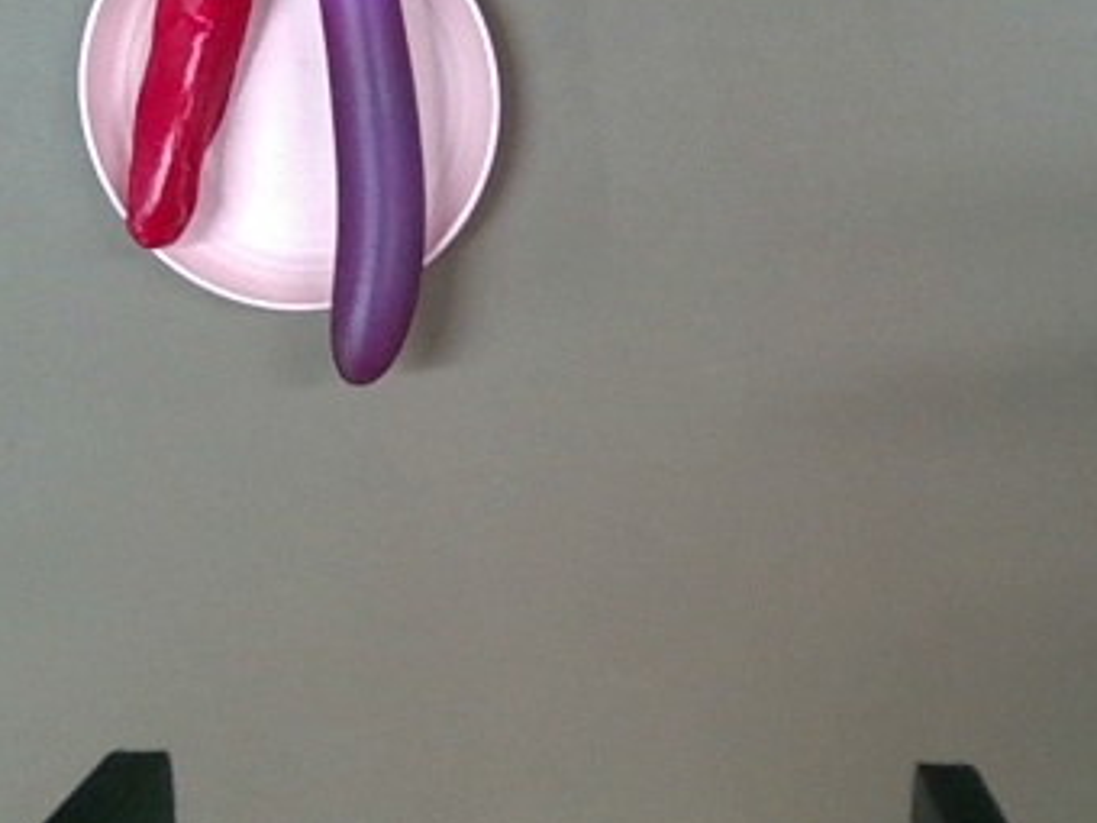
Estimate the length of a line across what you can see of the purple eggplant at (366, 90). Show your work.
Actual size ≈ 3.6 cm
Opposite edges: (332, 93), (415, 88)
Size in pixels = √((415 − 332)² + (93 − 88)²) = 83 px
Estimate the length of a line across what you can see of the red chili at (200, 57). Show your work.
Actual size ≈ 3.6 cm
Opposite edges: (154, 49), (236, 64)
Size in pixels = √((236 − 154)² + (64 − 49)²) = 83 px
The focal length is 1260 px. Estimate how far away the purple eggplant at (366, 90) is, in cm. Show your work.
Depth = focal length × actual size / size in pixels = 1260 × 3.6 / 83 = 54.7 cm
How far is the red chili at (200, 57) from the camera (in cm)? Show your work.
Depth = focal length × actual size / size in pixels = 1260 × 3.6 / 83 = 54.7 cm
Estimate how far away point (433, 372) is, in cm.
63.2
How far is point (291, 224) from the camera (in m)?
0.611
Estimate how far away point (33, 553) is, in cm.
65.6
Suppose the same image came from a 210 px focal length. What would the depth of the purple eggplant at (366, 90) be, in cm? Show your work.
Depth = focal length × actual size / size in pixels = 210 × 3.6 / 83 = 9.1 cm
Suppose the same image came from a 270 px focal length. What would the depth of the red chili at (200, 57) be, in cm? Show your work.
Depth = focal length × actual size / size in pixels = 270 × 3.6 / 83 = 11.7 cm
